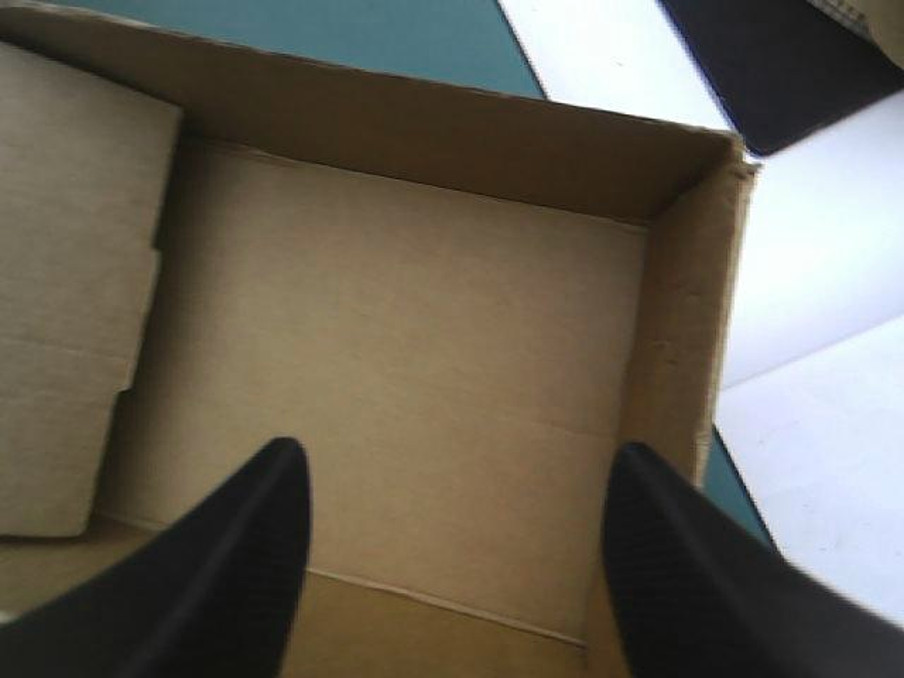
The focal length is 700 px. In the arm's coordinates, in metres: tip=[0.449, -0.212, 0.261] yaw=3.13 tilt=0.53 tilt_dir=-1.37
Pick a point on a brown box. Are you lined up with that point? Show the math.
Brown box: at (459, 288)
Spot straight below the gripper: (500, 447)
Offset right in the image ≈ -0.019 m
Offset up in the image ≈ 0.069 m
Image right, in the arm's axes = (cos(yaw), sin(yaw)) = (cos(3.13), sin(3.13)) = (-1.000, 0.012)
Image up, in the arm's axes = (-sin(yaw), cos(yaw)) = (-0.012, -1.000)
Move = offset right × image right + offset up × image up = -0.019 × (-1.000, 0.012) + 0.069 × (-0.012, -1.000) = (0.018, -0.069) m
Goal = tip + move = (0.449, -0.212) + (0.018, -0.069) = (0.467, -0.281) m
Distance to move = √(0.018² + (-0.069)²) = 0.071 m
Lined up (within 0.02 m)? 0.071 ≥ 0.02, so no
